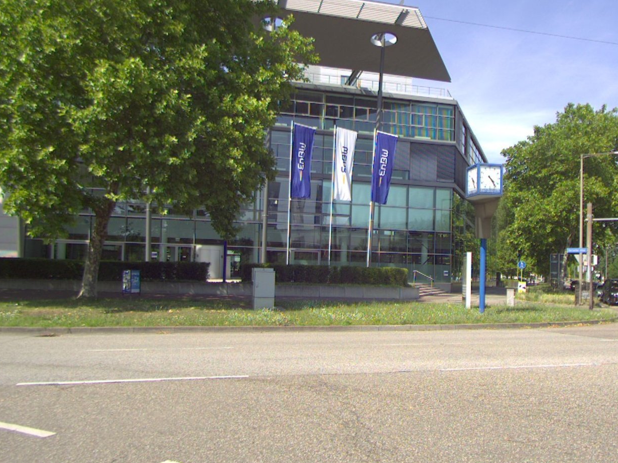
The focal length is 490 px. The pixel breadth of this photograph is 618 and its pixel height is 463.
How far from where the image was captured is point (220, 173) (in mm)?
16842

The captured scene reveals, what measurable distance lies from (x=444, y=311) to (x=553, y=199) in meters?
26.6

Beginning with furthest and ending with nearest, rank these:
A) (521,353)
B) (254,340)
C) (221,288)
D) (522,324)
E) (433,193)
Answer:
1. (433,193)
2. (221,288)
3. (522,324)
4. (254,340)
5. (521,353)

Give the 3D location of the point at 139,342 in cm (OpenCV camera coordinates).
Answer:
(-341, 217, 1011)

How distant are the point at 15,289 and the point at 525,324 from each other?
21.4 metres

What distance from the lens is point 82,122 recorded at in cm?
1464

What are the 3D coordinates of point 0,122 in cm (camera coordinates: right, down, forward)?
(-958, -324, 1614)

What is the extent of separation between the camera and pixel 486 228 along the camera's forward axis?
17698mm

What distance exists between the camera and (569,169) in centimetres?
4130

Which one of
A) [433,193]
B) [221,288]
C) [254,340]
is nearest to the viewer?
[254,340]

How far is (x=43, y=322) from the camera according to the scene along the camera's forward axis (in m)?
12.4

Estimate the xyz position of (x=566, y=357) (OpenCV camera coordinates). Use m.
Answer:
(4.37, 2.05, 8.08)

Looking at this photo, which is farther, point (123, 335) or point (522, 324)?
point (522, 324)

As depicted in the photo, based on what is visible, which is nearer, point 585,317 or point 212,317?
point 212,317

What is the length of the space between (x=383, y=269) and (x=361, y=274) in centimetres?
152

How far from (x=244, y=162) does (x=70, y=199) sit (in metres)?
5.67

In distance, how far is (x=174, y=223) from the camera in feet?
152

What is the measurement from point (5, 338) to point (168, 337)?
3124mm

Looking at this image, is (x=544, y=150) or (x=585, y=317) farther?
(x=544, y=150)

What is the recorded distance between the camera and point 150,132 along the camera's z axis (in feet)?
58.6

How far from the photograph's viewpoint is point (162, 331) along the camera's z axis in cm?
1177

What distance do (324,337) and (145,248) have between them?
25803 mm

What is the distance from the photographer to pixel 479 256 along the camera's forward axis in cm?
1775
